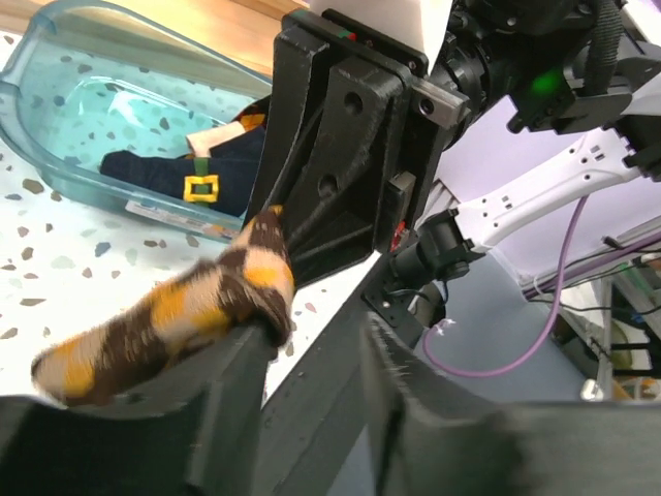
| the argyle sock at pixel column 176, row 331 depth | 13.4 centimeters |
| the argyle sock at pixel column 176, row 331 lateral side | left |
